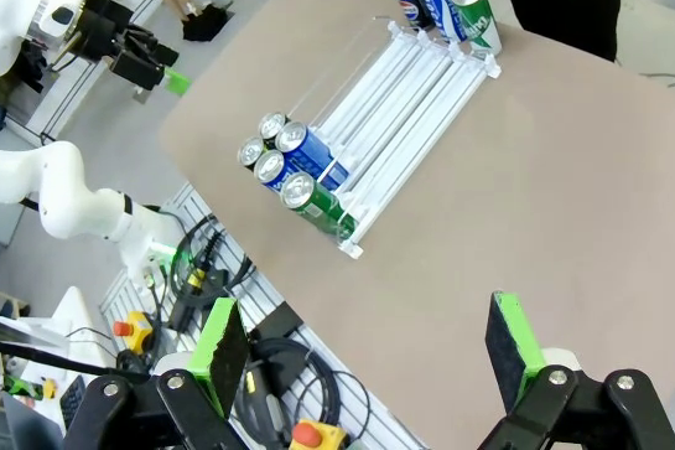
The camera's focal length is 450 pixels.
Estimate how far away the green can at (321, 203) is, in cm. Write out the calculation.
Physical size ≈ 4.8 cm
Edges: (310, 221), (329, 191)
Size in pixels = √((329 − 310)² + (221 − 191)²) = 36 px
Depth = focal length × physical size / size in pixels = 450 × 4.8 / 36 = 60.0 cm
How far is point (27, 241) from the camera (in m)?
3.279
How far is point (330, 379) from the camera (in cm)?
73.1
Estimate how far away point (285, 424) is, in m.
0.703
